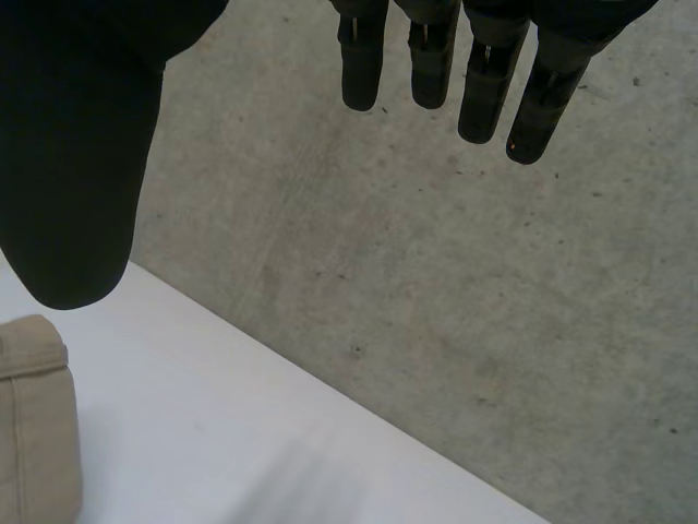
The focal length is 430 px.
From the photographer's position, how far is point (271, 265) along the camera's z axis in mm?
713

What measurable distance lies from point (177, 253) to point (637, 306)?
0.719 m

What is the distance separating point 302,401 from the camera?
61.1cm

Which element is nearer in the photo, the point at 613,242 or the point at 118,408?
the point at 118,408

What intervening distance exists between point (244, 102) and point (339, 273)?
32.1cm

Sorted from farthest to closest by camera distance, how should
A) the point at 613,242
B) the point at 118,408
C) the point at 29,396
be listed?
the point at 613,242 → the point at 118,408 → the point at 29,396

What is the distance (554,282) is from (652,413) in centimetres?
22.0

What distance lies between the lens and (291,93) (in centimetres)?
68.2

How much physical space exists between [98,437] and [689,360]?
709 millimetres

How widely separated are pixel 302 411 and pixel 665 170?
57.8 centimetres

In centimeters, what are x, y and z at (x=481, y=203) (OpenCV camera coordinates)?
(19.7, -7.9, 62.1)

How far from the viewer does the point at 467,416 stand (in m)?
0.648

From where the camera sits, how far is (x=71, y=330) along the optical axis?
52.2 centimetres

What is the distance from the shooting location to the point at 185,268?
2.472 ft

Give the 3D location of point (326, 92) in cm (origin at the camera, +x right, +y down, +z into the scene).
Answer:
(-2.9, -25.8, 66.8)

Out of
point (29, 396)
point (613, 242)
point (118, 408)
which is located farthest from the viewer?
point (613, 242)

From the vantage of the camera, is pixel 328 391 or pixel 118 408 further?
pixel 328 391

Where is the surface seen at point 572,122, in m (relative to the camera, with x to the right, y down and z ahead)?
(0.310, -0.185, 0.582)

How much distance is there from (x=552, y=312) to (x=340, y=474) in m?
0.362

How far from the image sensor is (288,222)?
0.699m

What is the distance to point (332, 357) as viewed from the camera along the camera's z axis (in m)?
0.697

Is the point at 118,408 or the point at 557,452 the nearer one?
the point at 118,408

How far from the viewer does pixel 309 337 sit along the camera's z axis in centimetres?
70.4
